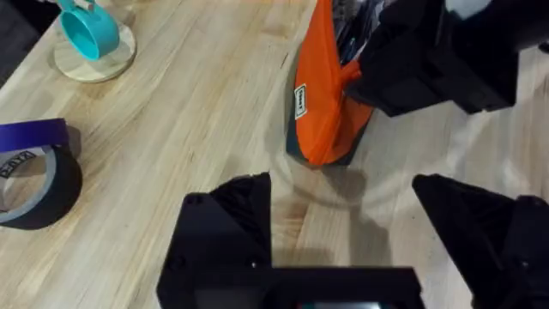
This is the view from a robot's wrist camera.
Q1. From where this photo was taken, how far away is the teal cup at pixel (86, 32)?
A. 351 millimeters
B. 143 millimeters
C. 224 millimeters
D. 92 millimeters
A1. A

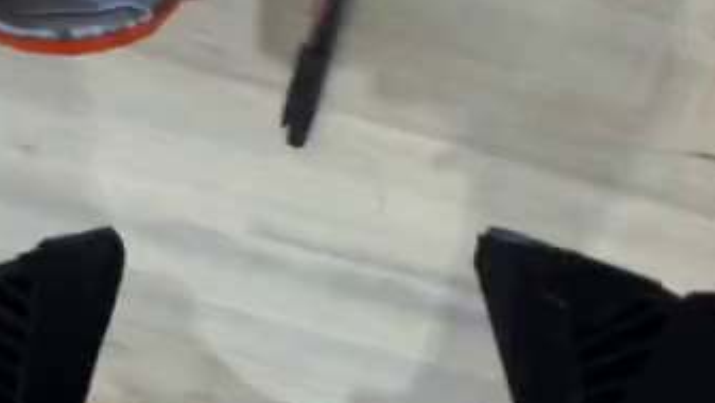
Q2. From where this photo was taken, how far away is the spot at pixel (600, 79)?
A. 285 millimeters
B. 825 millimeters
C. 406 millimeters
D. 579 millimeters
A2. C

